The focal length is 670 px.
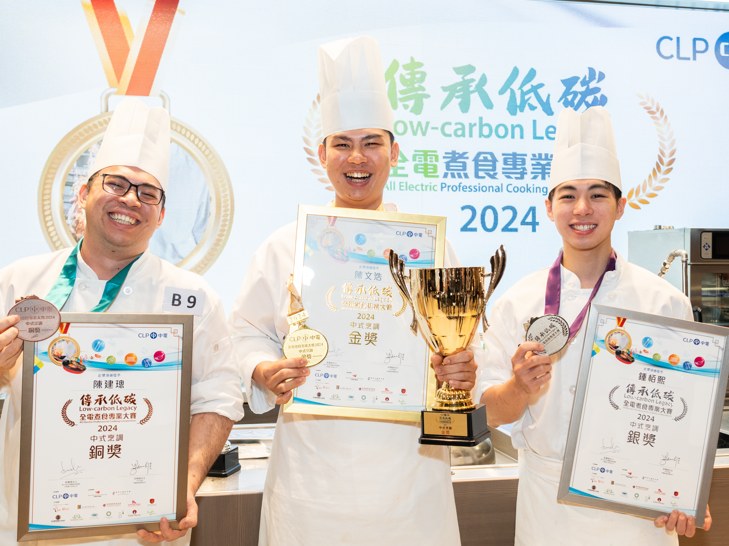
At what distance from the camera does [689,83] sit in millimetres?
5149

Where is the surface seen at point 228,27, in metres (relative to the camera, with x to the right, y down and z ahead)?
(-0.90, -1.63, 4.47)

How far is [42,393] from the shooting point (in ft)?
4.46

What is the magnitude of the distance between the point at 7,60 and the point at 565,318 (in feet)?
12.9

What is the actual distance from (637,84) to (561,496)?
429 cm

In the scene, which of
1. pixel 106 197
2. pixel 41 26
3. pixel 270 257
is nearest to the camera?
pixel 106 197

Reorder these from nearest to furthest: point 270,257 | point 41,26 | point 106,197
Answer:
point 106,197
point 270,257
point 41,26

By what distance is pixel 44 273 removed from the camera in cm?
160

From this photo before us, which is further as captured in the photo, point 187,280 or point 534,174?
point 534,174

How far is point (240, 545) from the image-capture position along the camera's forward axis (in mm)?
1911

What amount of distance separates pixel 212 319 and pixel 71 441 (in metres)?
0.41

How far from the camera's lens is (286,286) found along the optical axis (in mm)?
1792

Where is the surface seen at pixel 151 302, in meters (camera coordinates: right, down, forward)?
(-0.51, 0.07, 1.60)

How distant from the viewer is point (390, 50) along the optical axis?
4654 mm

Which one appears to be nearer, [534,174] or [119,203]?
[119,203]

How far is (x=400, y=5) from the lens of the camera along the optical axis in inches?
184

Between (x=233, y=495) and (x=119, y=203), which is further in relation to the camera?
(x=233, y=495)

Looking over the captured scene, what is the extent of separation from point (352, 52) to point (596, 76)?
3.64 m

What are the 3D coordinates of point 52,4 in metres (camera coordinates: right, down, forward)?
(-1.96, -1.68, 4.24)

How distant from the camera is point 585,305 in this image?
5.74ft

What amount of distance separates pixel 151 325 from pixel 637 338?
3.60 feet

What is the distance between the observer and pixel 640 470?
1.55m

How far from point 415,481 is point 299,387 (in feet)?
1.29
